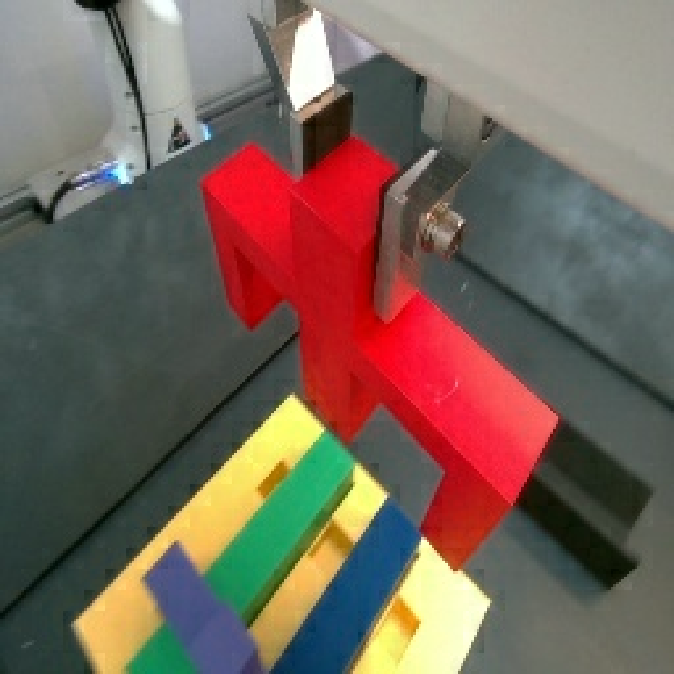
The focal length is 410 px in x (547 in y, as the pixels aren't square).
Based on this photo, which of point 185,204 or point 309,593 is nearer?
point 309,593

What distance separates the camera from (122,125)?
1.852 ft

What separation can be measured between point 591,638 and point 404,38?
0.446 m

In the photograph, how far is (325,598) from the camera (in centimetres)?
30.0

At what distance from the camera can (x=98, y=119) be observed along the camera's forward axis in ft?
2.568

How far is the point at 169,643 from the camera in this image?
0.919ft

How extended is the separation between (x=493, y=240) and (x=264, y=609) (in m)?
0.506

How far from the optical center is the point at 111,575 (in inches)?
14.93

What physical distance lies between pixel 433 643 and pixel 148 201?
1.348 feet

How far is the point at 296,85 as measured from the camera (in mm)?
124

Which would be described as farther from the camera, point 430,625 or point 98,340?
point 98,340

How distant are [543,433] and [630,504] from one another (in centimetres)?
38.8

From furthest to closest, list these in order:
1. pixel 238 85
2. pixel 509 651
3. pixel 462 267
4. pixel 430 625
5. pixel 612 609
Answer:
pixel 238 85 → pixel 462 267 → pixel 612 609 → pixel 509 651 → pixel 430 625

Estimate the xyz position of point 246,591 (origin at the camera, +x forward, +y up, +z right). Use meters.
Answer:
(0.301, -0.138, -0.061)

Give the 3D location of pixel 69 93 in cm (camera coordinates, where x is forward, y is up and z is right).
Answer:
(73.1, 33.1, -46.4)

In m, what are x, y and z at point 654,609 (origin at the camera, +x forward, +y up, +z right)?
(0.387, -0.191, 0.307)

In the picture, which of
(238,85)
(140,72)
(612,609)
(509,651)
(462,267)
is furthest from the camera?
(238,85)

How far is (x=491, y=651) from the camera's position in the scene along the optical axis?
0.361 meters

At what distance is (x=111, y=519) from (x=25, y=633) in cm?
9.0

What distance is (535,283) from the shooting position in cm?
59.4

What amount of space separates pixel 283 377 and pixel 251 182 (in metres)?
0.340

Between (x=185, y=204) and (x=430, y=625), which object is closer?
(x=430, y=625)

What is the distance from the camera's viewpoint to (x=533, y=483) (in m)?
0.407
